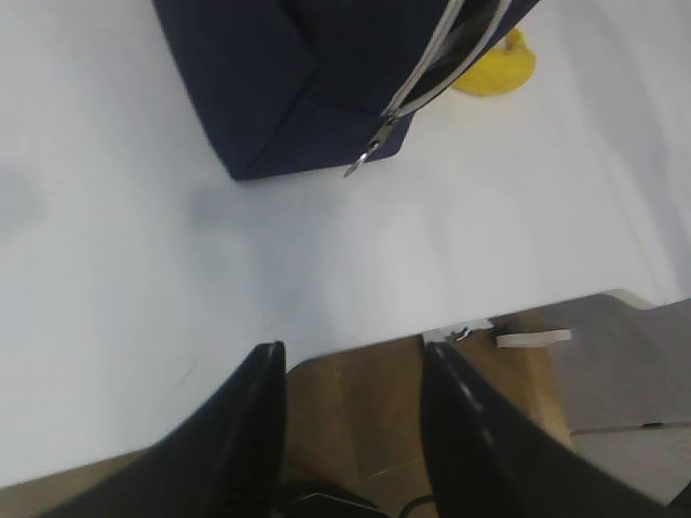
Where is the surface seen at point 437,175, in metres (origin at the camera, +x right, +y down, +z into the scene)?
(0.061, -0.044, 0.351)

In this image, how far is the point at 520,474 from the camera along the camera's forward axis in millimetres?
70

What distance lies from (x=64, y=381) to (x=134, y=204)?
89 mm

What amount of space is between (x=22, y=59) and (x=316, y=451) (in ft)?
2.538

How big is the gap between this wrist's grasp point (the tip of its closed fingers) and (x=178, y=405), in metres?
0.159

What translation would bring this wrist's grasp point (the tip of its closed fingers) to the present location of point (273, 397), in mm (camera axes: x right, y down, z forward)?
(-16, -6, -21)

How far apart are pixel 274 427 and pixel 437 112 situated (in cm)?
30.2

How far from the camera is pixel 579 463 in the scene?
0.073 meters

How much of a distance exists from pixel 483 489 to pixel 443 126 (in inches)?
12.33

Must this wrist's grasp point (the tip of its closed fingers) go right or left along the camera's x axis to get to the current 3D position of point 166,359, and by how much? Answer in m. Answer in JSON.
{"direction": "left", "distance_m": 0.088}

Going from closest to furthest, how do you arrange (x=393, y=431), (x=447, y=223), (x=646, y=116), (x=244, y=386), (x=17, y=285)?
(x=244, y=386)
(x=17, y=285)
(x=447, y=223)
(x=646, y=116)
(x=393, y=431)

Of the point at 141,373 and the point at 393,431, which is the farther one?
the point at 393,431

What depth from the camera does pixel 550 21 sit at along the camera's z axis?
1.501ft

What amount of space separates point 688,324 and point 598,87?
42.1 centimetres

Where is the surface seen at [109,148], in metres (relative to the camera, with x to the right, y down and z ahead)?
(-0.121, -0.048, 0.274)

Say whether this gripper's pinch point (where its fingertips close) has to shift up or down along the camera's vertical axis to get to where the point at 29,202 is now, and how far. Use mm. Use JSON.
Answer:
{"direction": "up", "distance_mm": 54}

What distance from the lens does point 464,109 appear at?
37.8 cm

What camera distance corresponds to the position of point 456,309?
0.326 m

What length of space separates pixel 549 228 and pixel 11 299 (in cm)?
32.8

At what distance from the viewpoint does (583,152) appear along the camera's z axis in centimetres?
42.2

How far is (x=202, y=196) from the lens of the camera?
28.6cm

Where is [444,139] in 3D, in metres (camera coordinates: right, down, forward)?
(0.067, -0.069, 0.362)

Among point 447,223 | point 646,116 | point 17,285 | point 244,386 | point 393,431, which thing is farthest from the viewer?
point 393,431

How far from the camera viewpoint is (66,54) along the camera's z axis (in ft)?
0.918

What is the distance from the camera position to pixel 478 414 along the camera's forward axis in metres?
0.086

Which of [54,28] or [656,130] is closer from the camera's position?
[54,28]
